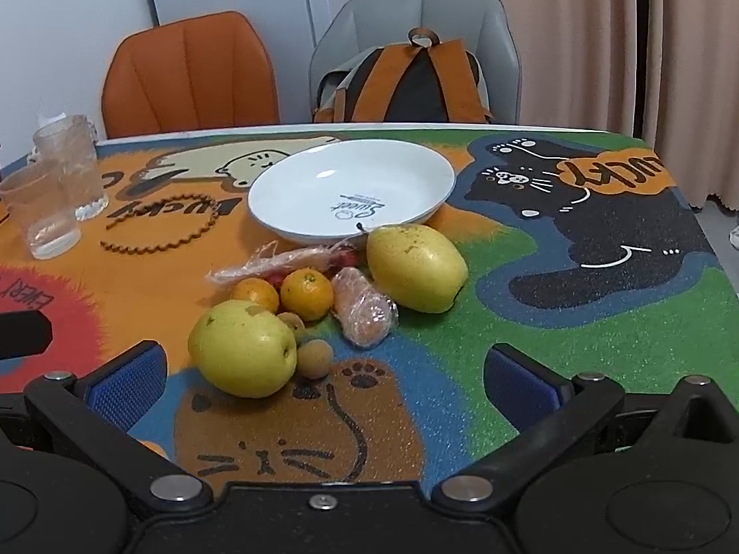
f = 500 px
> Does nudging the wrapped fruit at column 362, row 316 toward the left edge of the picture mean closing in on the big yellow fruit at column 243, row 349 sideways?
Yes
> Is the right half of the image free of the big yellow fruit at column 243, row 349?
Yes
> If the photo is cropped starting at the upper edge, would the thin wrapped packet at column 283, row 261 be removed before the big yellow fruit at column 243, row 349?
Yes
